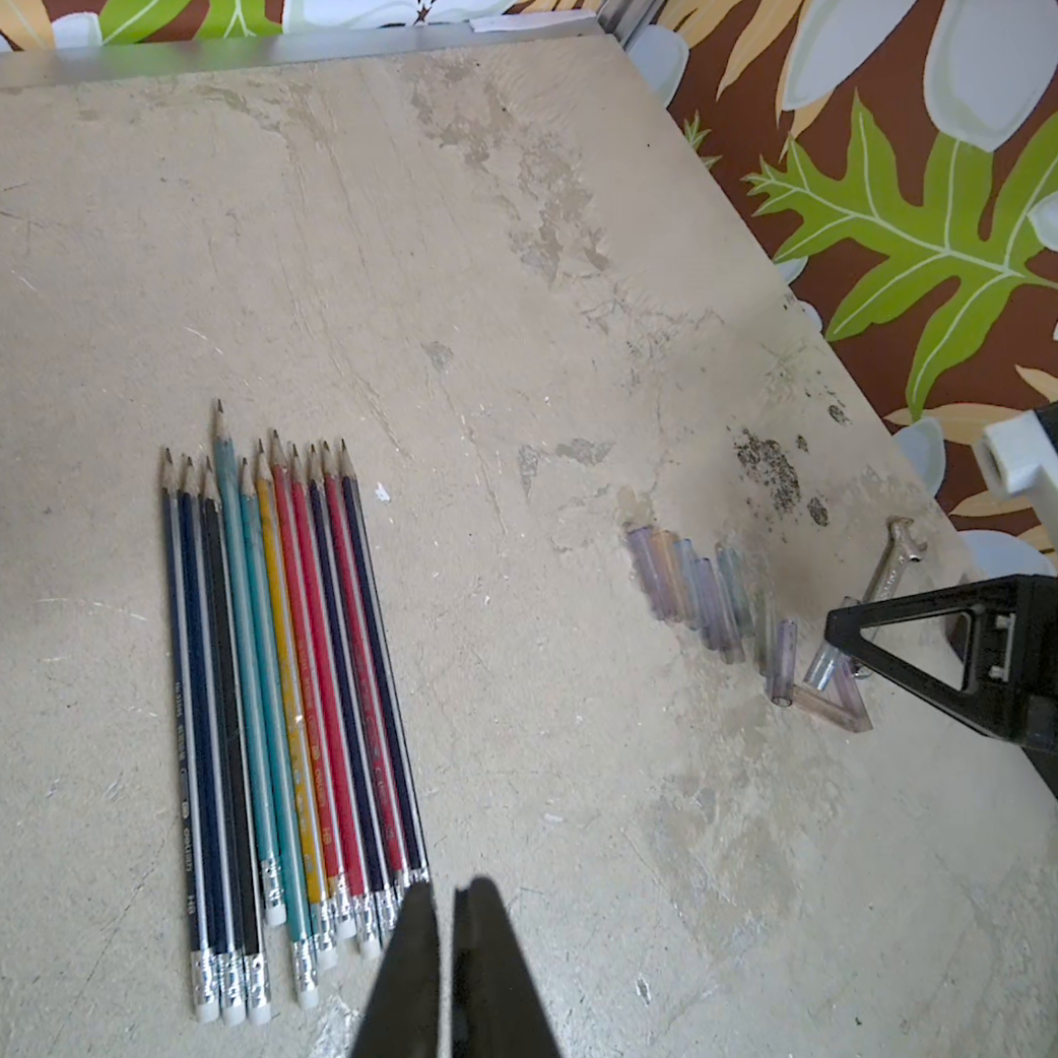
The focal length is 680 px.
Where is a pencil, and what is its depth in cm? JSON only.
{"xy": [220, 438], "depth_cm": 28.2}
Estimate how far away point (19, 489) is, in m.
0.25
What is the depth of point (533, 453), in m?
0.36
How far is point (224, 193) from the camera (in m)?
0.33
